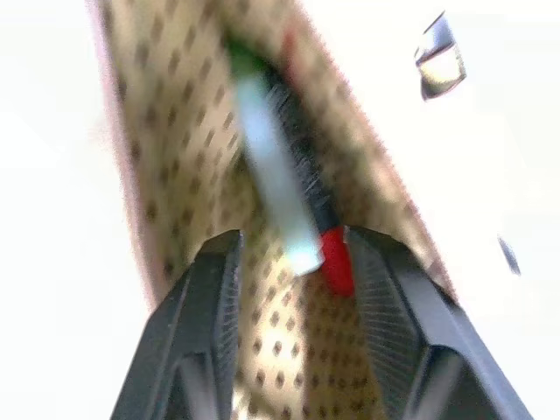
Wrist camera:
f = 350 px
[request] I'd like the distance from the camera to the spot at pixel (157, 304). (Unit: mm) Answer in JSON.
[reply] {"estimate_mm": 75}
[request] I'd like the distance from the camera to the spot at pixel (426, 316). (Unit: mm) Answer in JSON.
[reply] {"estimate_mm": 62}
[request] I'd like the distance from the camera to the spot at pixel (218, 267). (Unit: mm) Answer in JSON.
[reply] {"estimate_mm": 73}
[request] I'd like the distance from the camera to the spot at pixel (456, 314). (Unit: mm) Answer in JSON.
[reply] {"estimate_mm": 63}
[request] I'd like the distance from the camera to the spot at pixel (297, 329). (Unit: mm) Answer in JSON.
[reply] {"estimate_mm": 144}
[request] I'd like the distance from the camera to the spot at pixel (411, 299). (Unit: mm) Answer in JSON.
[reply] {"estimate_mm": 64}
